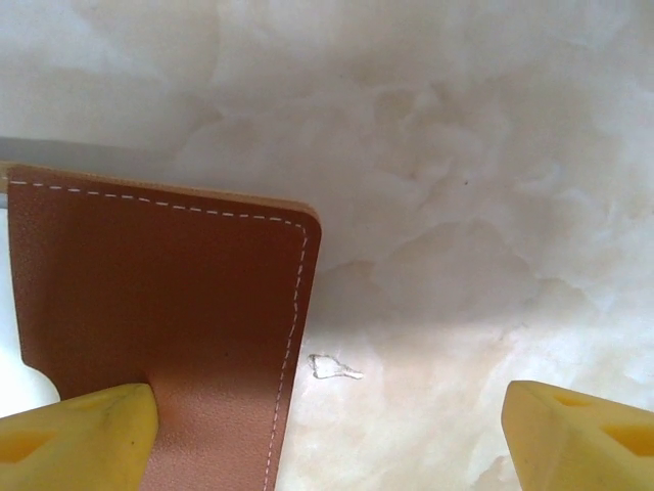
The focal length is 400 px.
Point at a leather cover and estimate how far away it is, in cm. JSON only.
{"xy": [176, 291], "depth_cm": 8.5}
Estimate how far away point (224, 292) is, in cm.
8.7
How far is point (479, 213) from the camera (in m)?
0.103
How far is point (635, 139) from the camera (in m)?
0.107
